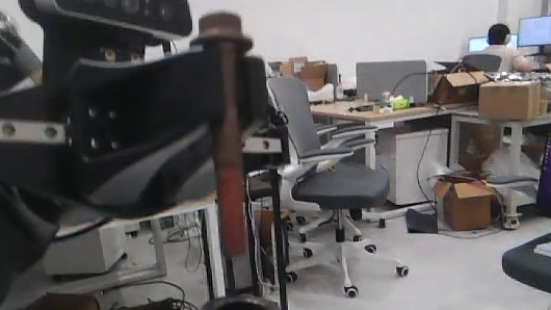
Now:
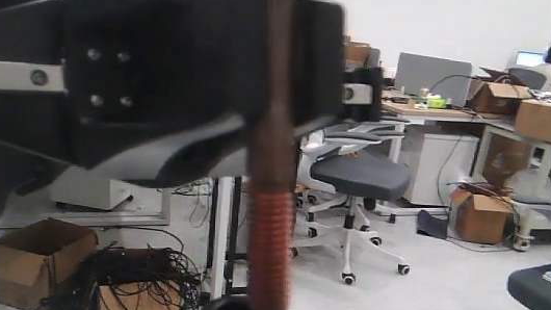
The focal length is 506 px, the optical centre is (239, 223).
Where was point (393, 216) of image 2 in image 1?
[382, 221]
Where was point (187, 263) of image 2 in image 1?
[191, 309]
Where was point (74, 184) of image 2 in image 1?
[67, 253]
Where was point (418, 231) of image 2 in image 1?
[409, 230]
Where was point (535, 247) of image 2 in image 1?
[524, 223]
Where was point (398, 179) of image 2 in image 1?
[379, 184]
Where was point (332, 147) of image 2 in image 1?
[308, 166]
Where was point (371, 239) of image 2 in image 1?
[366, 248]
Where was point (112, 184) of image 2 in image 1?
[104, 246]
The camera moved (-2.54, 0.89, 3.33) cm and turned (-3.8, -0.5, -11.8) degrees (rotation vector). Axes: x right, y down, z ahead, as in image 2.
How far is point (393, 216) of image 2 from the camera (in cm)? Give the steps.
Same point in image 1: (382, 221)
Lens distortion: small
Without the rotation = (382, 221) rotated by (3.8, 0.5, 11.8) degrees = (388, 217)
Shift in x = 388 - 393 = -5 px, too small to triangulate
Depth by eye: about 350.8 cm
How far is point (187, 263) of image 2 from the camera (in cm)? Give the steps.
Same point in image 1: (191, 309)
Lens distortion: small
Without the rotation = (191, 309) rotated by (3.8, 0.5, 11.8) degrees = (183, 264)
Shift in x = 183 - 187 = -4 px, too small to triangulate
Depth by eye: about 225.5 cm
